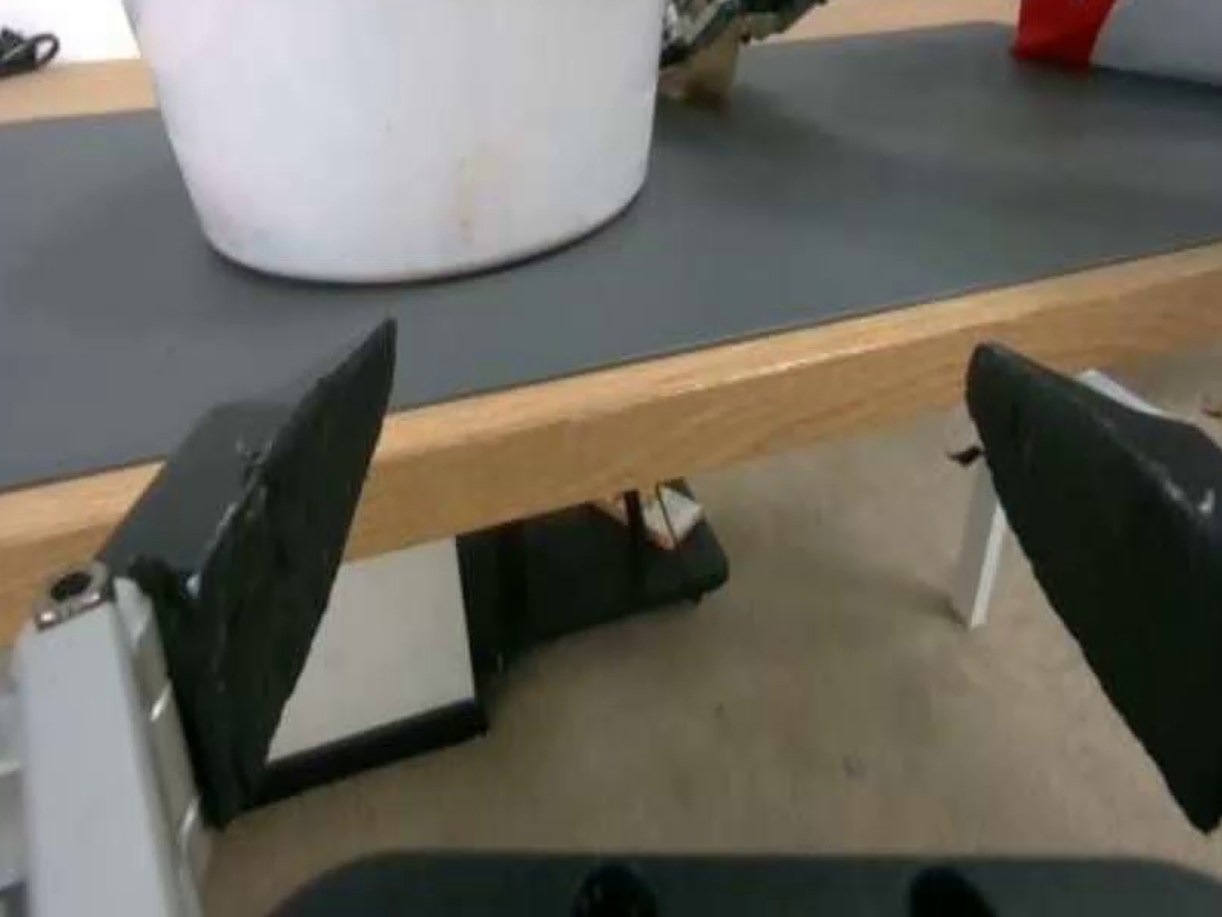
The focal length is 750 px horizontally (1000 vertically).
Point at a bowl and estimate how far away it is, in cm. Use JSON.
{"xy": [407, 76], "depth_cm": 23.4}
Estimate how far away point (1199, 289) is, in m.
0.27
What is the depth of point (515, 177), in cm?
26.7
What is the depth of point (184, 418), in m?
0.22
